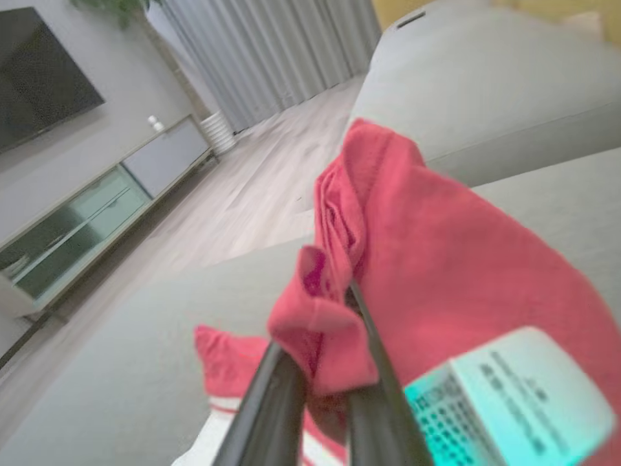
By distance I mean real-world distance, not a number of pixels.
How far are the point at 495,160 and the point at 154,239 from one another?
212.3 centimetres

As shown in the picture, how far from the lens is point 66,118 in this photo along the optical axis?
2.27m

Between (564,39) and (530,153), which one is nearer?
(530,153)

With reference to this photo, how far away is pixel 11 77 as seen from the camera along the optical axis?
202.8cm

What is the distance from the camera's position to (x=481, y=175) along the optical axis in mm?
487

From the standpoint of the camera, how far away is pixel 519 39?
704mm

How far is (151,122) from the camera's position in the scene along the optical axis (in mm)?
2962

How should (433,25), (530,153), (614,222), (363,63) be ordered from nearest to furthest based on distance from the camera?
1. (614,222)
2. (530,153)
3. (433,25)
4. (363,63)

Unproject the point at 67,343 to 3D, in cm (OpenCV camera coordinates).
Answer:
(-116.8, 53.0, 150.9)

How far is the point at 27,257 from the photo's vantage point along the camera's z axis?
5.657 feet

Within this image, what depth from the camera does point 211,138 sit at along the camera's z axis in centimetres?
326.7

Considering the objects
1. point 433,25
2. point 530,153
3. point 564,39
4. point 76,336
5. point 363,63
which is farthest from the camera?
point 363,63

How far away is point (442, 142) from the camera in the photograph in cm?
52.0

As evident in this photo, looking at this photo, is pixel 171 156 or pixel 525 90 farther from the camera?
pixel 171 156

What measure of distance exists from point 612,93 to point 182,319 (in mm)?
652

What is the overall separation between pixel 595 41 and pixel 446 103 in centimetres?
29.0

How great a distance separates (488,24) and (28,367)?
2.33 meters

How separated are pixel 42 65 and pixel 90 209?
1.08 meters

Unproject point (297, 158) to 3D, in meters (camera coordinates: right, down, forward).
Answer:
(-0.082, -0.468, 2.074)

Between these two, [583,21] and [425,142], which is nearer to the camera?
[425,142]

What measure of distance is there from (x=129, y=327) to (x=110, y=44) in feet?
10.57

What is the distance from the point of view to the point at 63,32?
2.47 meters

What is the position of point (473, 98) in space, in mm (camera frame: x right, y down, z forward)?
(282, -232, 554)
